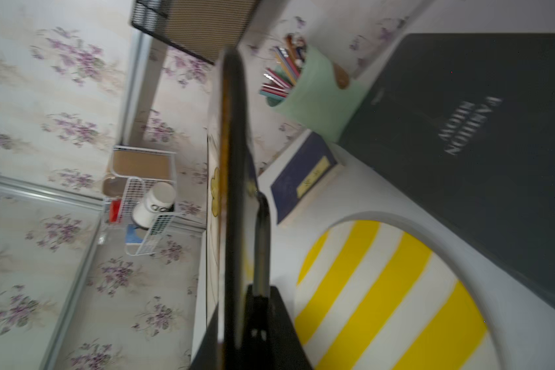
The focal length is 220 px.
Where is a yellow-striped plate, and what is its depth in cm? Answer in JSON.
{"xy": [387, 311], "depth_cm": 27.0}
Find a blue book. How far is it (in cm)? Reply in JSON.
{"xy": [312, 166], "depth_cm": 45.3}
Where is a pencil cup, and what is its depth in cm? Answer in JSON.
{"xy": [319, 104], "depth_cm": 34.9}
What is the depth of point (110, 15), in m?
0.41
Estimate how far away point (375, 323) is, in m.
0.28
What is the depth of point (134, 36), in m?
0.40
